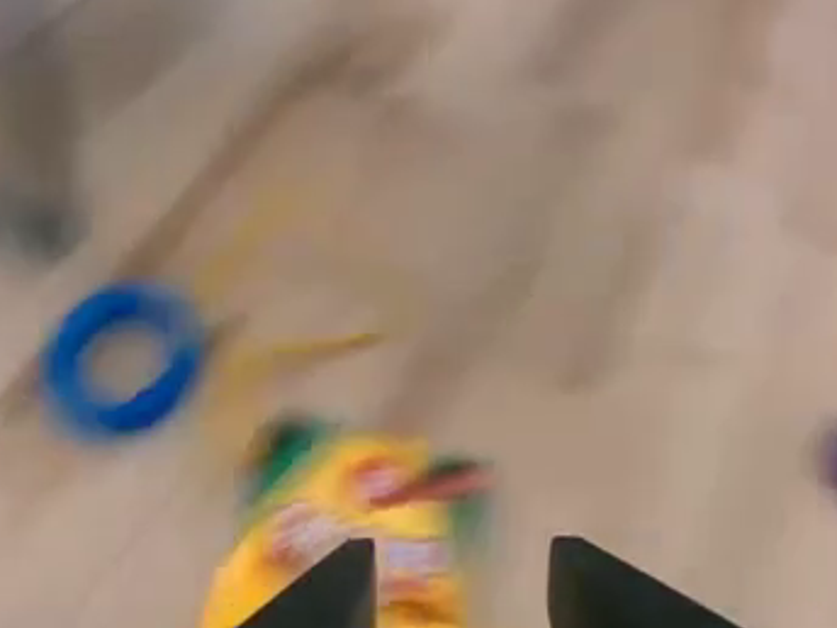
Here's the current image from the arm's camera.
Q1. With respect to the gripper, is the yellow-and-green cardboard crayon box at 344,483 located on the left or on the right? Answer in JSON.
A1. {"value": "left"}

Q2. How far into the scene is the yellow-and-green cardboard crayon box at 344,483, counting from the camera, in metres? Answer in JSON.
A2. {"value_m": 0.25}

